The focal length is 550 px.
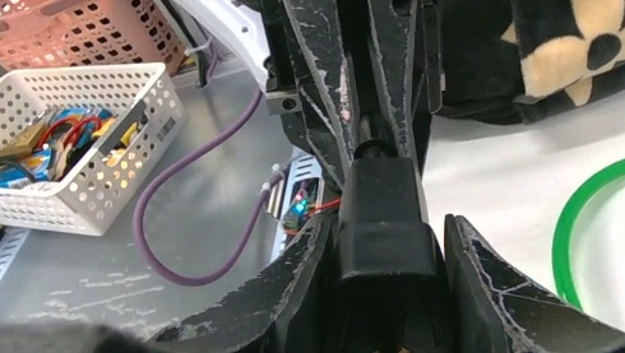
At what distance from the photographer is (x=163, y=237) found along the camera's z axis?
1.971 ft

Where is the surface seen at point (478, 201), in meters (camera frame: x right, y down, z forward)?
(0.143, 0.022, 0.457)

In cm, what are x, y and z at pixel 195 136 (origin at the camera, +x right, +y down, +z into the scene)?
(-14.0, -4.9, 70.8)

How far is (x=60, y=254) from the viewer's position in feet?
2.132

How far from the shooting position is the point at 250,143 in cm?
65.5

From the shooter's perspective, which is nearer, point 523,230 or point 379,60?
point 379,60

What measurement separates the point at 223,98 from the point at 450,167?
360 millimetres

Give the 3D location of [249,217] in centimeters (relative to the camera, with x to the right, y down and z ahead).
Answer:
(-6.0, 4.0, 56.8)

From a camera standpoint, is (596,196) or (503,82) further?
(503,82)

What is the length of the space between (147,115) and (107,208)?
114 mm

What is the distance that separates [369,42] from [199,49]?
656mm

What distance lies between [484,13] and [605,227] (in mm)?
201

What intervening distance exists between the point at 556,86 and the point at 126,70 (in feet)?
1.703

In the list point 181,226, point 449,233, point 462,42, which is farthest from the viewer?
point 181,226

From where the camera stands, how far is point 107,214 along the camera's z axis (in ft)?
2.090

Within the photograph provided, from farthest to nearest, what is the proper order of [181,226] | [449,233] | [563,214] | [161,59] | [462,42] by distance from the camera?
[161,59] > [181,226] > [462,42] > [563,214] > [449,233]

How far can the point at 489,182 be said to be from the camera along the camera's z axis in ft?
1.532

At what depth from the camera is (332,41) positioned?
0.185 meters

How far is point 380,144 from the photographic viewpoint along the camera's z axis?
0.575 ft

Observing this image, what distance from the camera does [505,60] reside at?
0.453 metres

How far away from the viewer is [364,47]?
0.188 metres

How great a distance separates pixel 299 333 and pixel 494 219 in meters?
0.393

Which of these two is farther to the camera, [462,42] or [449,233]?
[462,42]
